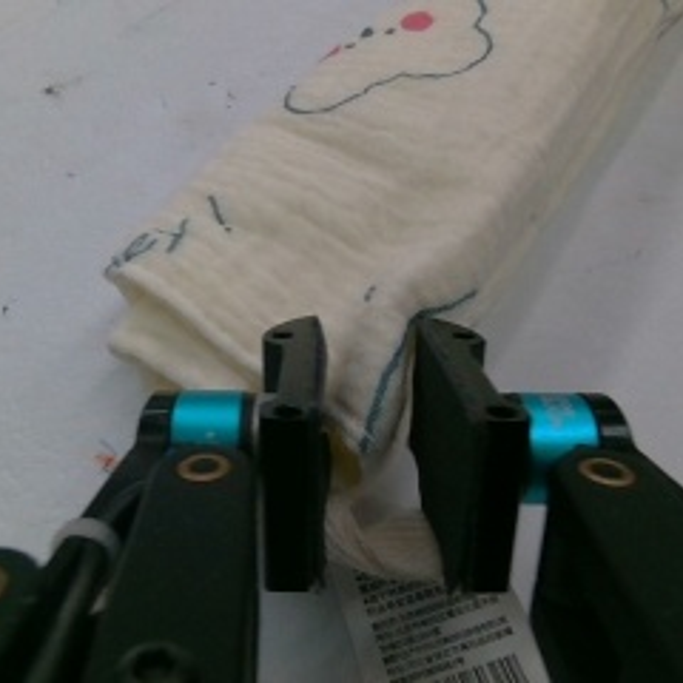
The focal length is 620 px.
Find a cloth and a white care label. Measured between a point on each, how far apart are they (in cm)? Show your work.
Cloth: pixel (362, 212), depth ~ 12.0 cm
White care label: pixel (433, 636), depth ~ 10.5 cm
Difference in the image plane ~ 7.6 cm
Depth difference = 12.0 - 10.5 = 1.5 cm
Distance = sqrt(difference in the image plane**2 + depth difference**2) = sqrt(7.6**2 + 1.5**2) = 7.7 cm
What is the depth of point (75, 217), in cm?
16.6
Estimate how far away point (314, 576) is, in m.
0.079
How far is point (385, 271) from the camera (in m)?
0.112
